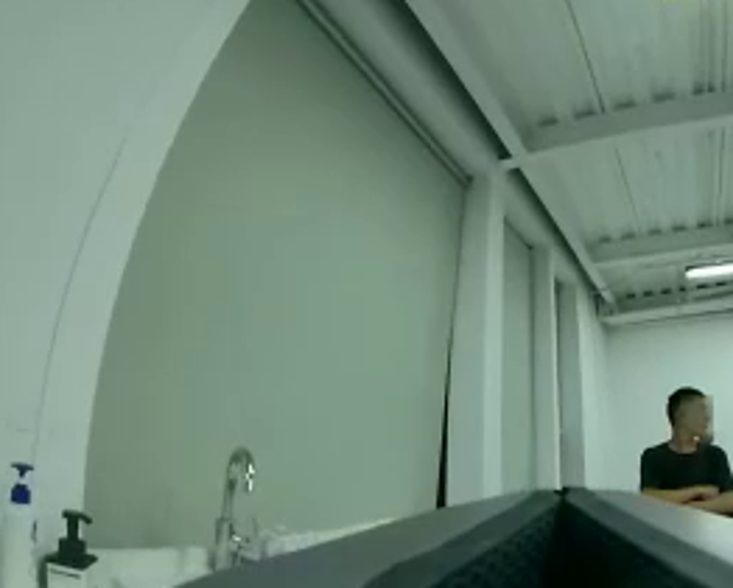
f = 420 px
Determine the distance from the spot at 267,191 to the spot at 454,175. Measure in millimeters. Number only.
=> 1275
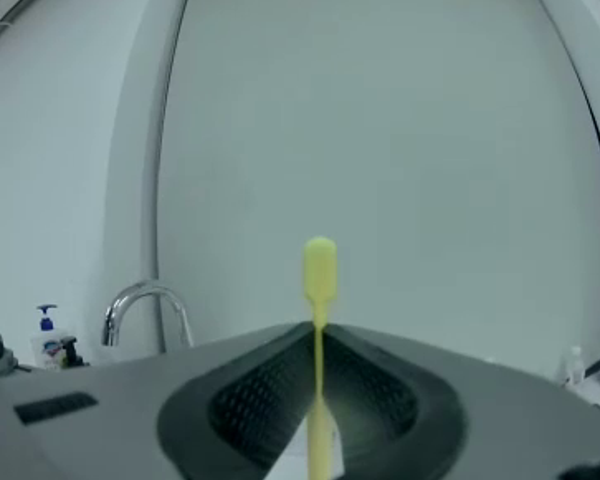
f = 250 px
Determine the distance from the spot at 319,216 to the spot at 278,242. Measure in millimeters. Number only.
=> 120
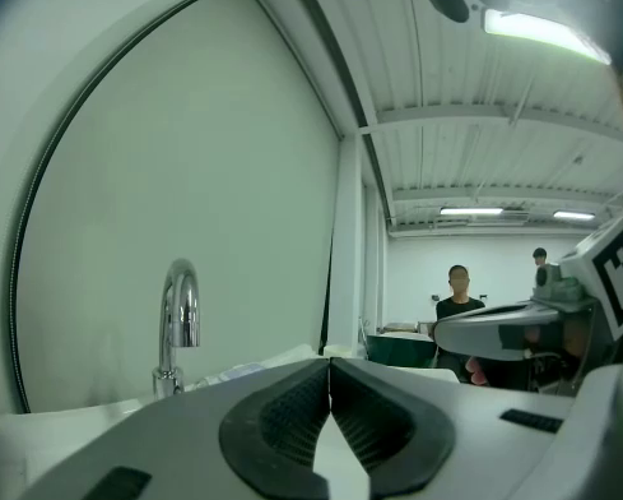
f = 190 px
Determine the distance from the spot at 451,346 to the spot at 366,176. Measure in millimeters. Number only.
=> 2590
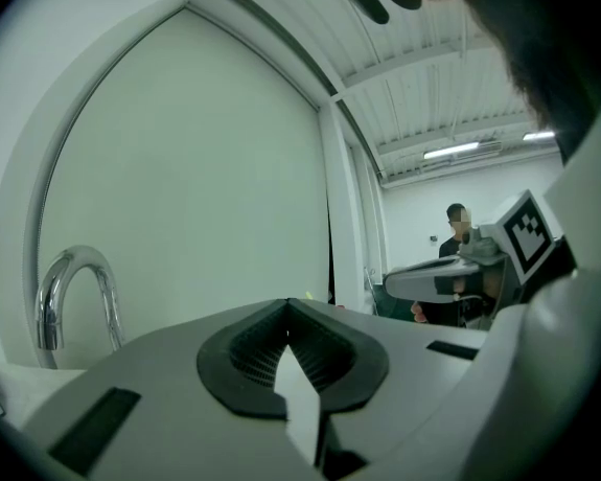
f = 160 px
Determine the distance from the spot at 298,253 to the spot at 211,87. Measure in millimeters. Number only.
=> 958
